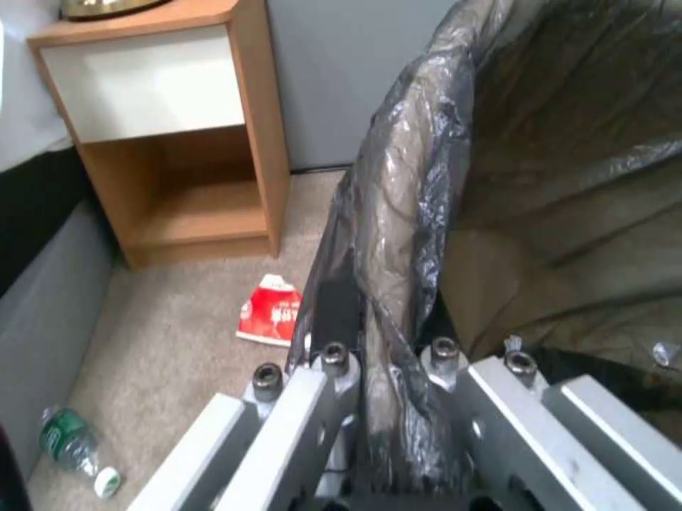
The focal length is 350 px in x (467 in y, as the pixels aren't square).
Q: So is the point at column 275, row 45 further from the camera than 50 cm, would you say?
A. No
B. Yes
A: B
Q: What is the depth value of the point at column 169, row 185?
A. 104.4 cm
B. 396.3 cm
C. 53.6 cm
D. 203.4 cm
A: A
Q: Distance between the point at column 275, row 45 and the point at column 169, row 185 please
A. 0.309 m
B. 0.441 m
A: B
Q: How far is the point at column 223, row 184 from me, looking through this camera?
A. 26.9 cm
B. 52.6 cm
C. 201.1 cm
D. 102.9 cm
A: D
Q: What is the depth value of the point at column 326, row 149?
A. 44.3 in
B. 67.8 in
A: A
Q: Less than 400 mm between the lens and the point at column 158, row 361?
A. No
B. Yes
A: A
